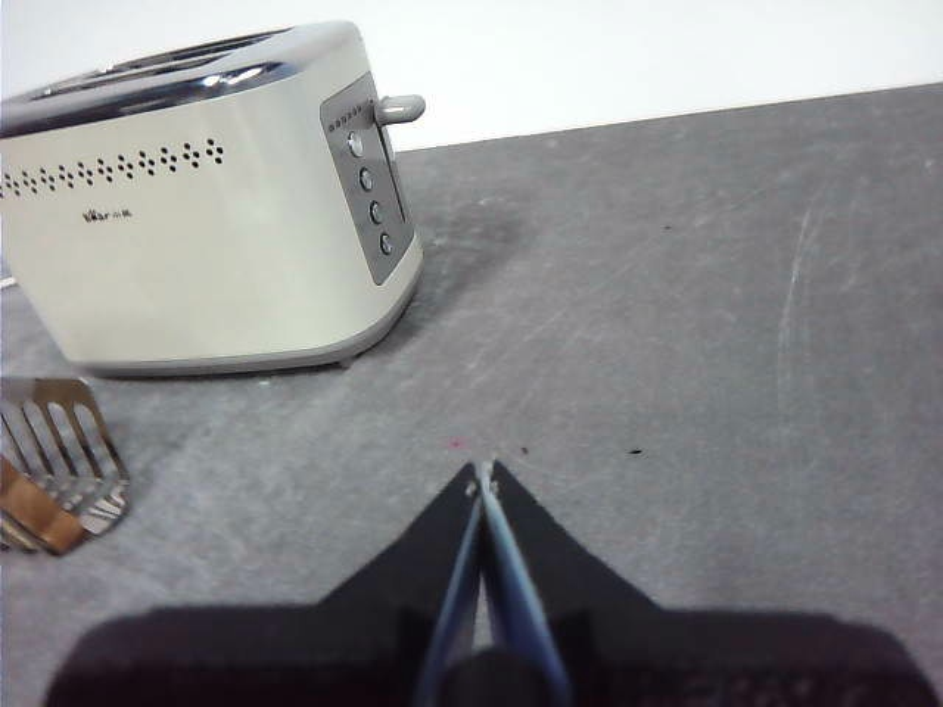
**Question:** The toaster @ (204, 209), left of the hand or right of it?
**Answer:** left

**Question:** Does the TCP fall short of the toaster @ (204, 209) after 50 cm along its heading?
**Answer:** No

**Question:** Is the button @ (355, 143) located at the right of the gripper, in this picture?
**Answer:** No

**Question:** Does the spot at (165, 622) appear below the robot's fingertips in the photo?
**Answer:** Yes

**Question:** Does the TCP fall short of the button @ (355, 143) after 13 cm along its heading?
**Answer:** Yes

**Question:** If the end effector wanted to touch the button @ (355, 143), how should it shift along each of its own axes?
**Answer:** Left by 7.3 cm, up by 4.5 cm and forward by 29.6 cm

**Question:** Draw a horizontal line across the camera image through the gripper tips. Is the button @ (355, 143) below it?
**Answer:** No

